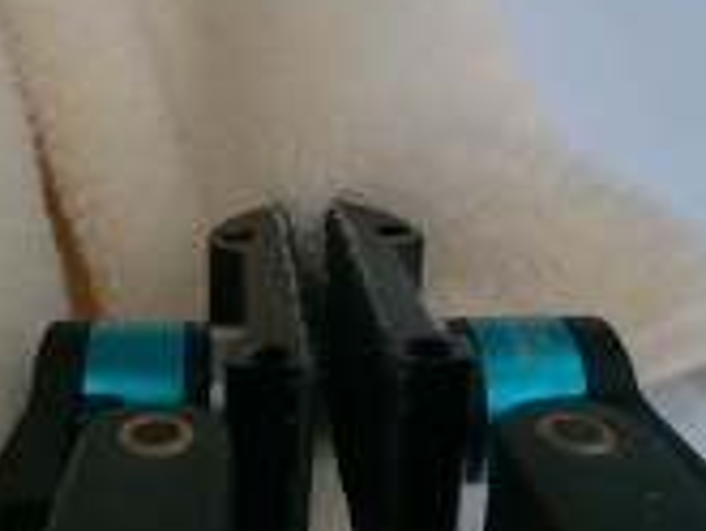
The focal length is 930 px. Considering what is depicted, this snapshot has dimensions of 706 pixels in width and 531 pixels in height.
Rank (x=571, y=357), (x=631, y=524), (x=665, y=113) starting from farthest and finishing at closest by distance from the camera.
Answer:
(x=665, y=113) > (x=571, y=357) > (x=631, y=524)

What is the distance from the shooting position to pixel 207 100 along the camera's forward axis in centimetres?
15.9

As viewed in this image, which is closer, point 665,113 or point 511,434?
point 511,434

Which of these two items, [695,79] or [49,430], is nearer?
[49,430]

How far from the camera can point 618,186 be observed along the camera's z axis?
173mm

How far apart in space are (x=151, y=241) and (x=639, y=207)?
0.278 feet

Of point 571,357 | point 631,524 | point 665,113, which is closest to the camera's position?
point 631,524

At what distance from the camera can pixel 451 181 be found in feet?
0.529

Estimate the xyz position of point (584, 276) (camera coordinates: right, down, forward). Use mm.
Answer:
(37, 2, 160)

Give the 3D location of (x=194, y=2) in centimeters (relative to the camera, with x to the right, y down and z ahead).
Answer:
(-2.8, -4.7, 16.3)

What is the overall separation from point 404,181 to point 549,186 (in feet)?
0.089

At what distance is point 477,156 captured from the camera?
0.544 feet

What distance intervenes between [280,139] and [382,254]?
5.5 cm

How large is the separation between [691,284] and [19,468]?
12.5 cm

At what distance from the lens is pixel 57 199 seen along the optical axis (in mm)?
152

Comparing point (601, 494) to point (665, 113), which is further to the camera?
point (665, 113)

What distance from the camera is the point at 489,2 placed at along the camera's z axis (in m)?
0.183

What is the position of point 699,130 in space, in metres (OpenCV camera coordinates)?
(0.062, -0.025, 0.181)

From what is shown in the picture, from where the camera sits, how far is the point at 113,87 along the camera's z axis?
0.506 ft

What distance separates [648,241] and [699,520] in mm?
108

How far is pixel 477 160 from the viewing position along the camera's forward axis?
0.165m

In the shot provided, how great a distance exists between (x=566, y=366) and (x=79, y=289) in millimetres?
88

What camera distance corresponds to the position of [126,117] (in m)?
0.153
